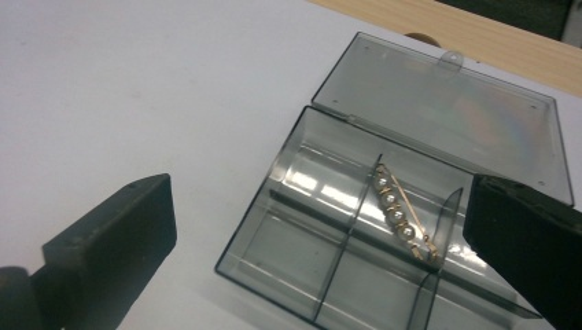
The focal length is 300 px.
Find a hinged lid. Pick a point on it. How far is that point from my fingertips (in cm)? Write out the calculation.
Where the fingertips would meet: at (314, 182), depth ≈ 11.2 cm
Hinged lid: at (482, 123), depth ≈ 24.6 cm
Forward = object depth - fingertip depth = 24.6 - 11.2 = 13.4 cm
Right of the fingertips ≈ 15.1 cm
Down from the fingertips ≈ -4.1 cm
Total distance = sqrt(forward^2 + right^2 + down^2) = sqrt(13.4^2 + 15.1^2 + (-4.1)^2) = 20.6 cm
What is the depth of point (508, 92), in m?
0.259
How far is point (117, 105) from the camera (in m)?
0.257
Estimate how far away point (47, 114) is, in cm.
25.2
